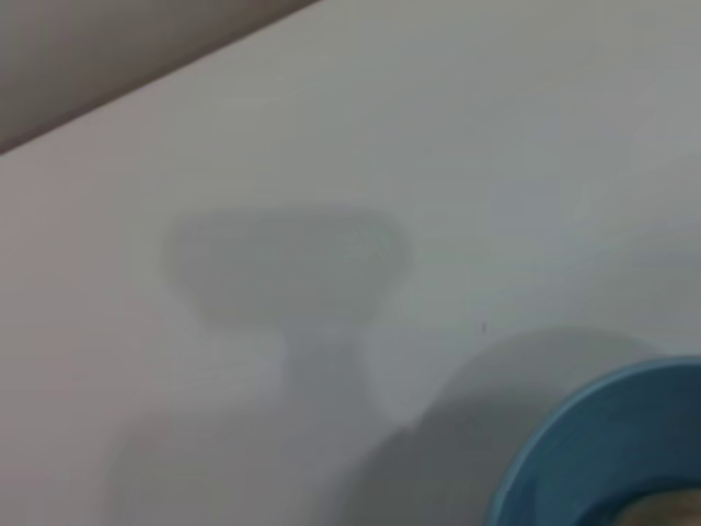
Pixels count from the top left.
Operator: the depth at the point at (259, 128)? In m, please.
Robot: 0.317 metres
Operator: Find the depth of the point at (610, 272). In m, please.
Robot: 0.294 metres
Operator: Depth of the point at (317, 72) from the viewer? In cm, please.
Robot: 33.1 centimetres
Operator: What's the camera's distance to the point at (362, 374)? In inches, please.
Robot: 10.7 inches
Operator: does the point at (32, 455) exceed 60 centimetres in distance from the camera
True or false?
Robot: False
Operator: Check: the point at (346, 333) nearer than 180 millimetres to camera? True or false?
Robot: False
